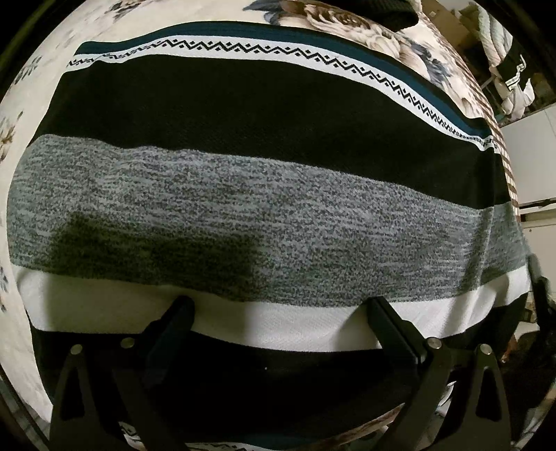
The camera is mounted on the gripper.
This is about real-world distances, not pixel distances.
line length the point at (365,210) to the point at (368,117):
70mm
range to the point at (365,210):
134mm
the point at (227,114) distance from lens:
118mm
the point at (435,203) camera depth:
143mm
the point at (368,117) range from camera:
127mm
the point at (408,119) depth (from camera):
135mm
